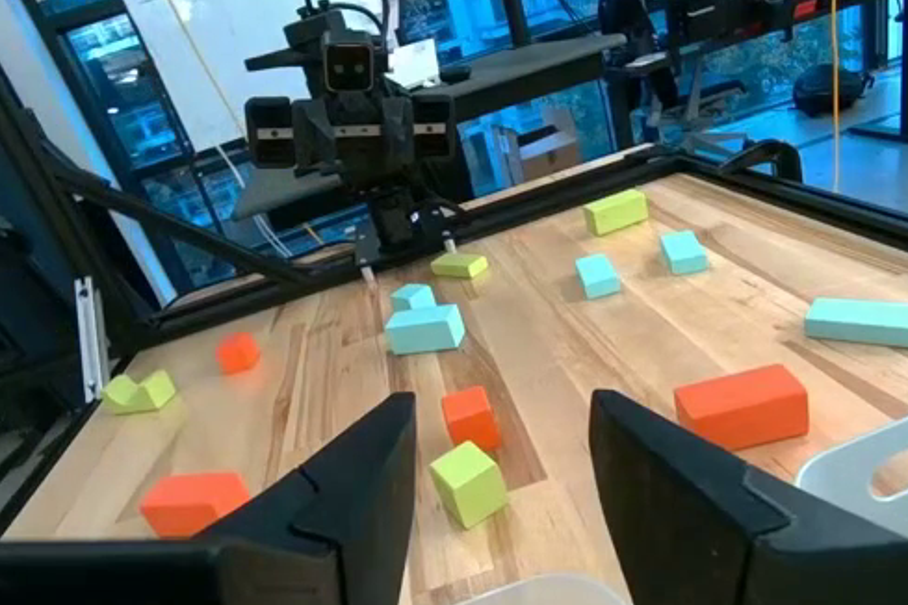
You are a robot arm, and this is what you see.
Suppose someone at the camera is told the lime green block at <465, 470> is leftward of the light blue block at <877, 321>. Were they told the truth?
Options: yes | no
Answer: yes
If paint floods the photo upward from the bottom, does the light blue block at <877, 321> stay clear of it longer than the lime green block at <465, 470>?
Options: yes | no
Answer: yes
With x increasing rightward, is the step dx from the light blue block at <877, 321> to the image centre positive?
Options: no | yes
Answer: no
